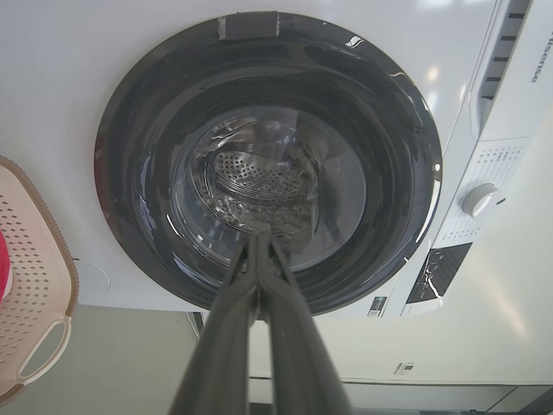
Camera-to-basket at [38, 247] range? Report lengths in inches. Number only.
17.0
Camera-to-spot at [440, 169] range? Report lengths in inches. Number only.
15.3
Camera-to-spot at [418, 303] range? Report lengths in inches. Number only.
23.6
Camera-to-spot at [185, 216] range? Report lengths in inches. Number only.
18.1
